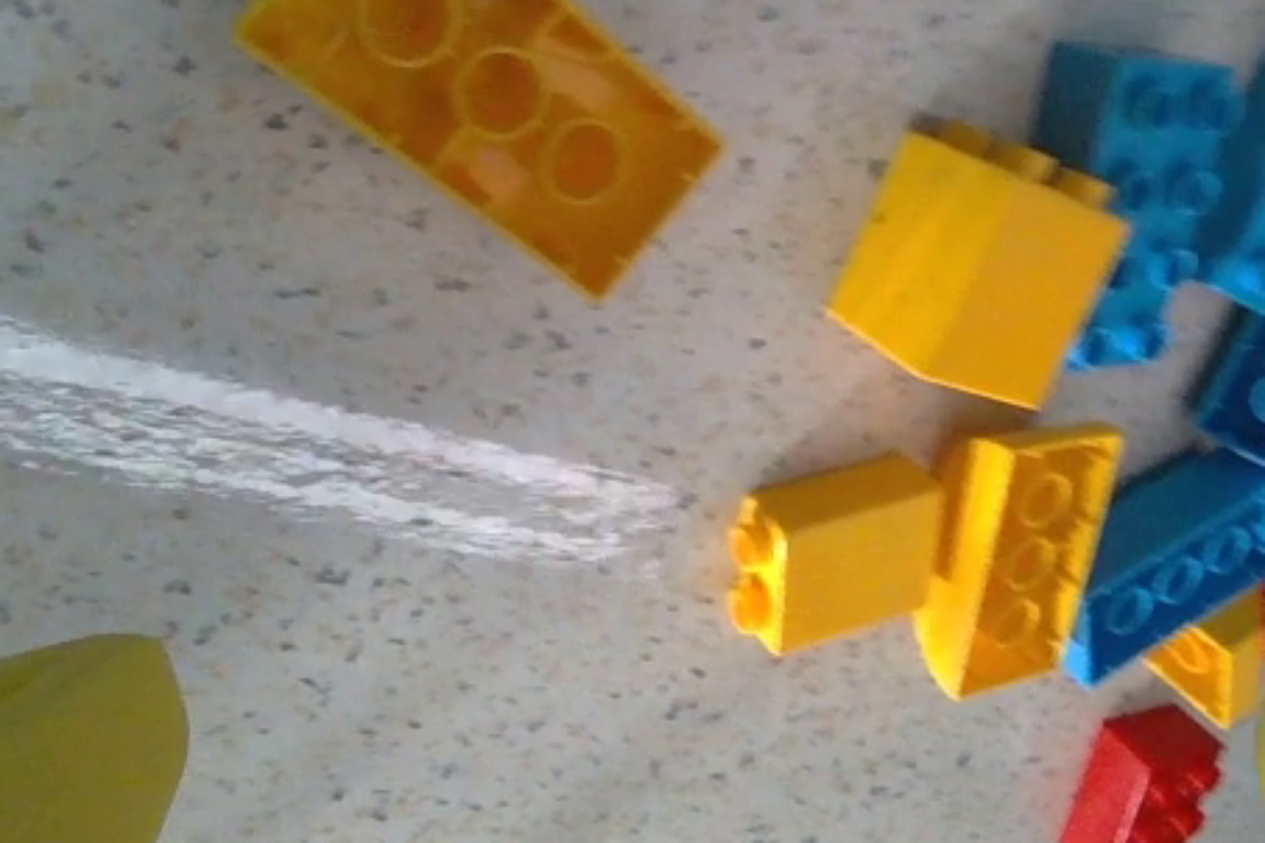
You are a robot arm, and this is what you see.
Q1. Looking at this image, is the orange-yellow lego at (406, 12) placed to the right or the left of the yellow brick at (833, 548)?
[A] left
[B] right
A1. [A] left

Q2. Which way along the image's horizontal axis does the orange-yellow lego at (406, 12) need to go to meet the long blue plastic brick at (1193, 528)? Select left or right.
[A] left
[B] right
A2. [B] right

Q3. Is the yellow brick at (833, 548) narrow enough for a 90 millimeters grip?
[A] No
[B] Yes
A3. [B] Yes

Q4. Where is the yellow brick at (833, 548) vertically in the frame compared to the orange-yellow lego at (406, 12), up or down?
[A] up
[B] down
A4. [B] down

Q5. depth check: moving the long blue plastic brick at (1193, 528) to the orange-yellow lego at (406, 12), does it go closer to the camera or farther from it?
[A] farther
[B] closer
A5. [B] closer

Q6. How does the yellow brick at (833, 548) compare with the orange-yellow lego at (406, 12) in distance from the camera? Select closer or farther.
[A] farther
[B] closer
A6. [A] farther

